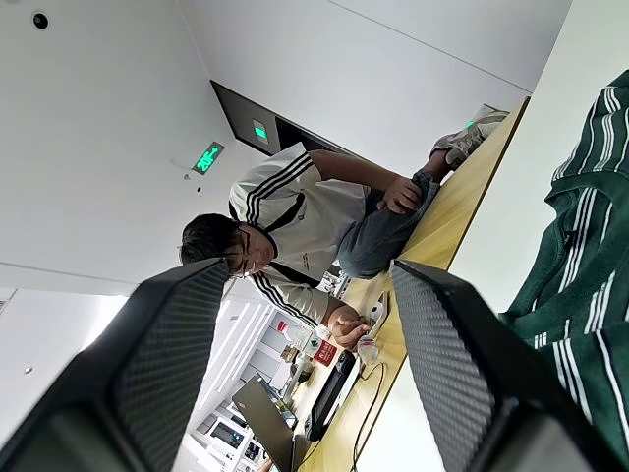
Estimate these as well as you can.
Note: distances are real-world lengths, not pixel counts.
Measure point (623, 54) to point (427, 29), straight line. Around 1.201 m.
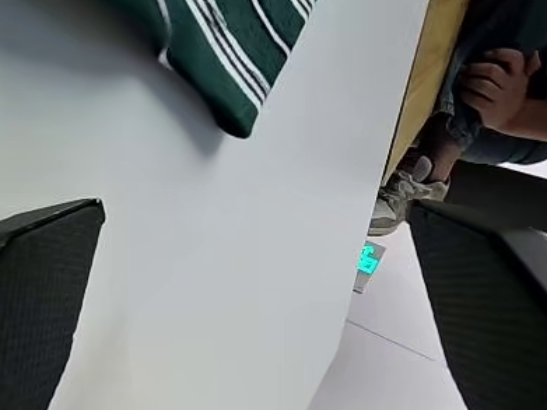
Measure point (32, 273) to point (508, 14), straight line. Around 0.802 m.
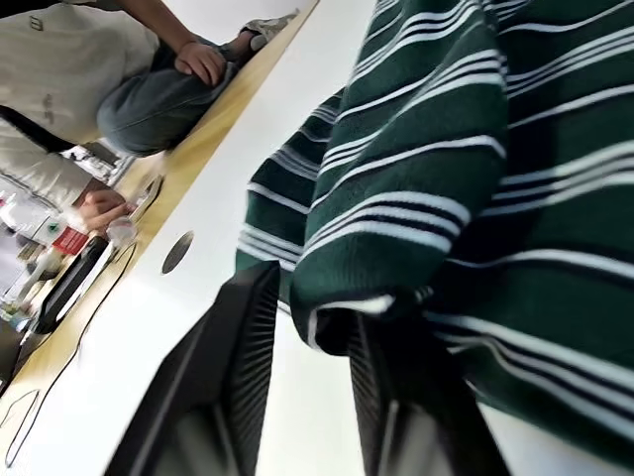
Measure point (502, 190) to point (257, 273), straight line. Around 0.085 m.
